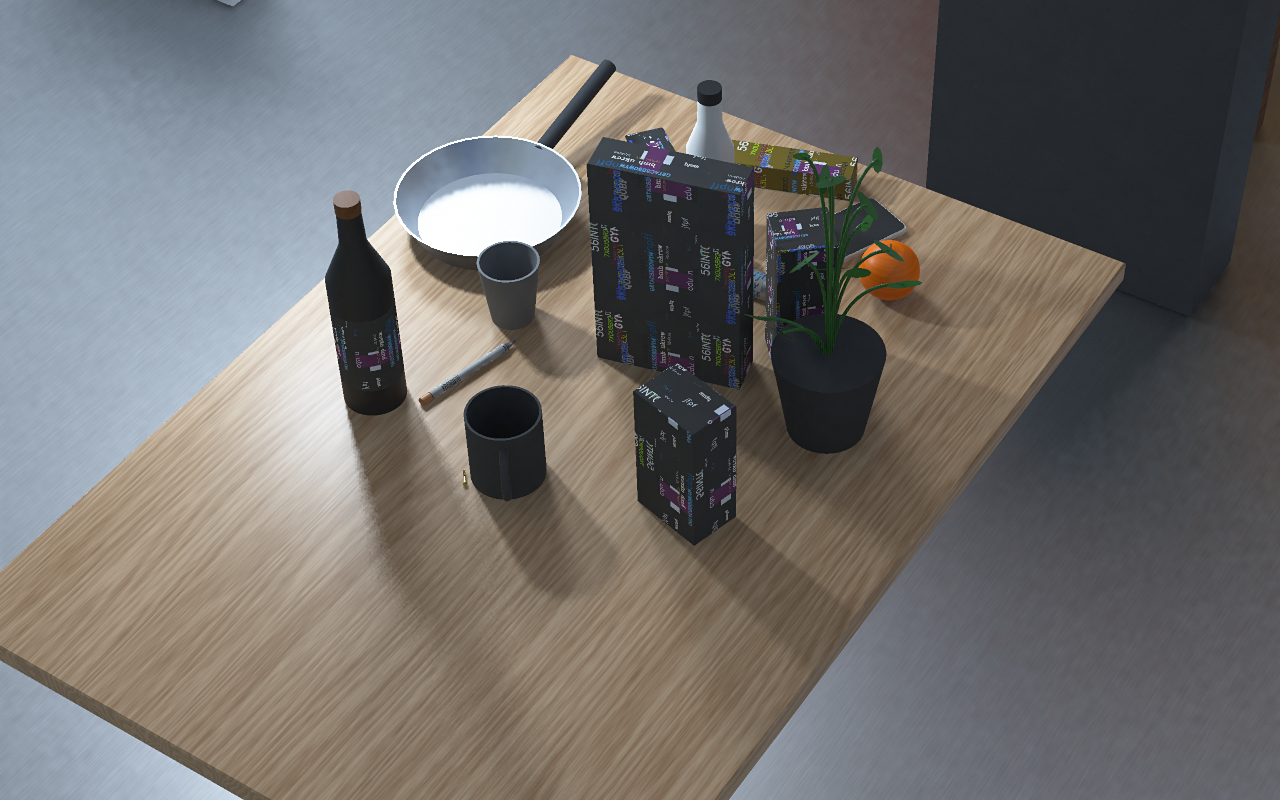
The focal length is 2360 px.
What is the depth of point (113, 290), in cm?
429.3
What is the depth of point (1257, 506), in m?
3.84
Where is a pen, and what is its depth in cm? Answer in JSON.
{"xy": [465, 373], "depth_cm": 282.9}
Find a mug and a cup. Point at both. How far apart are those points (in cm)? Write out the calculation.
Mug: at (505, 442), depth ~ 262.7 cm
Cup: at (510, 282), depth ~ 282.5 cm
Difference across the image ~ 18.8 cm
Depth difference = 282.5 - 262.7 = 19.8 cm
Distance = sqrt(difference across the image**2 + depth difference**2) = sqrt(18.8**2 + 19.8**2) = 27.3 cm
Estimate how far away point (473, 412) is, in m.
2.69
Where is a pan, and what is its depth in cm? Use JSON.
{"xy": [494, 189], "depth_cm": 308.2}
